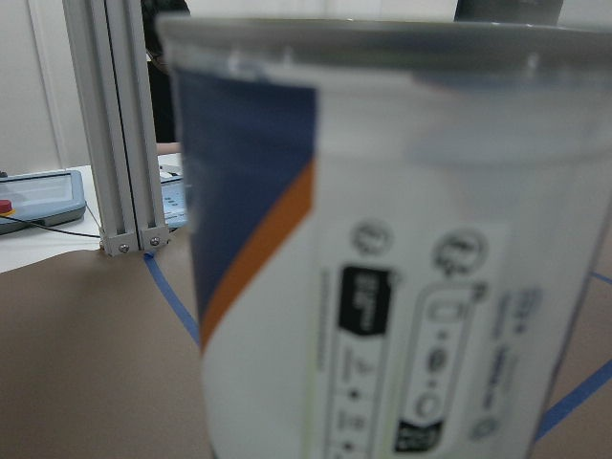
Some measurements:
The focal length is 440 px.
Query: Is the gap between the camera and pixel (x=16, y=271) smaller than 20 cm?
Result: nope
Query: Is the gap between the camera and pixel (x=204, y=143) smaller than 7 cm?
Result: nope
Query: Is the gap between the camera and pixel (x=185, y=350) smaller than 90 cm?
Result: yep
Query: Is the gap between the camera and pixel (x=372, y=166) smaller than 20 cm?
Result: yep
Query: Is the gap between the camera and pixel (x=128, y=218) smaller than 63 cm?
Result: yep
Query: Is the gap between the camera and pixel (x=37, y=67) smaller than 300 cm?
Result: yep
